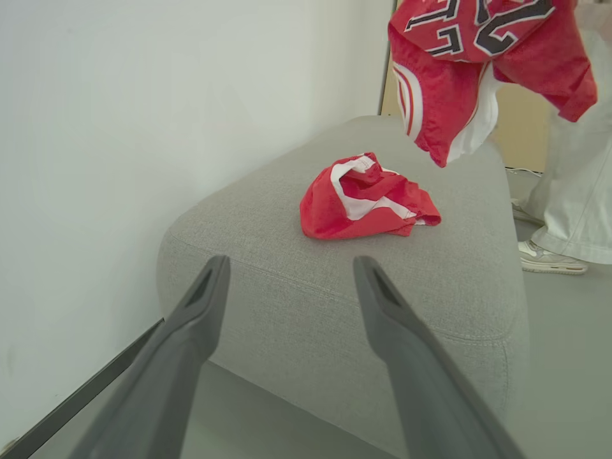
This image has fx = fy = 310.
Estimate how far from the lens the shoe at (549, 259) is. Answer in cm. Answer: The camera is separated from the shoe at (549, 259) by 92.4 cm.
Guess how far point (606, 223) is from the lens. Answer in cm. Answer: Point (606, 223) is at a depth of 80.1 cm.
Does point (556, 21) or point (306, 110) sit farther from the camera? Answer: As for point (556, 21) and point (306, 110), the farther away is point (306, 110).
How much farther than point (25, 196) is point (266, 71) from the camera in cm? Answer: The depth gap between point (25, 196) and the farther point (266, 71) is 35.6 cm.
